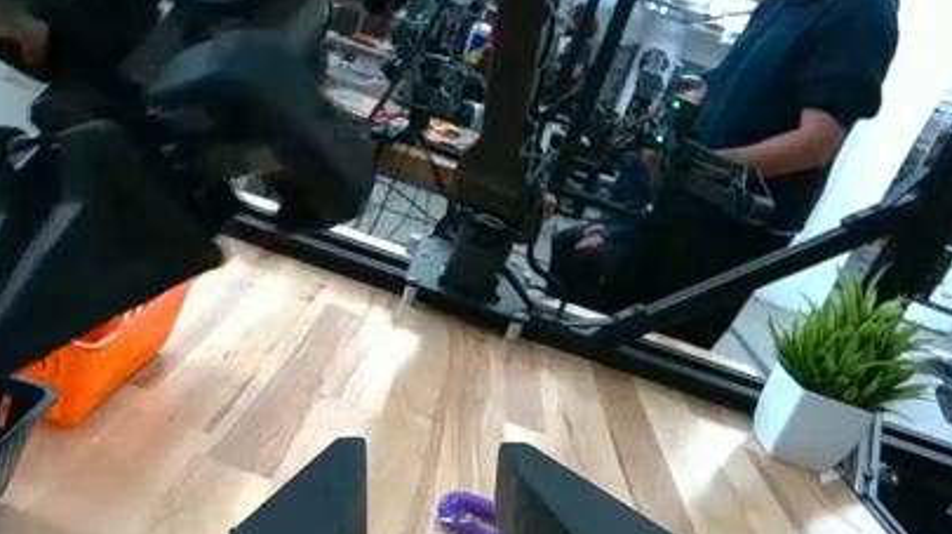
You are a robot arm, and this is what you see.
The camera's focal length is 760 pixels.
Need to align with the purple spring keychain @ (468, 514): what's my horizontal and vertical correction in meters? right by 0.040; down by 0.176
Under 0.13 m from my fingertips to the orange basket @ (97, 363)? no
what depth is the purple spring keychain @ (468, 514) at
(Unit: meters) Leave out the unit. 0.426
